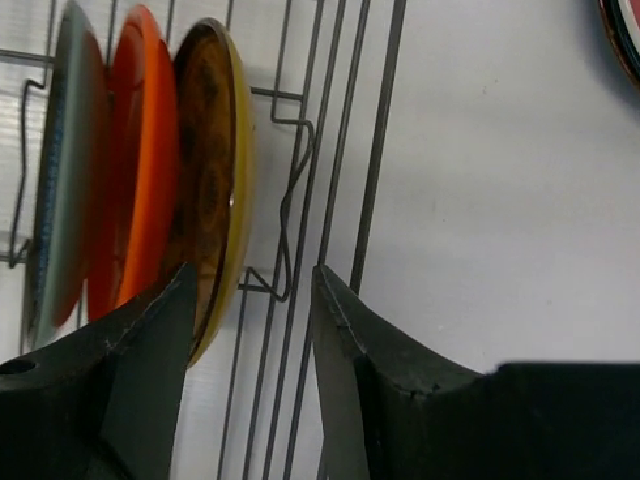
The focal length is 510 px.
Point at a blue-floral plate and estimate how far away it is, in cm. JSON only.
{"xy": [59, 163], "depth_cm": 15.6}
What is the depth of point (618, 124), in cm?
31.0
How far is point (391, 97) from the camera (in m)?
0.298
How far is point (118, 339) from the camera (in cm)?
8.9
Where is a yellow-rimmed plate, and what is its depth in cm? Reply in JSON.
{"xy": [229, 163], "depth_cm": 17.3}
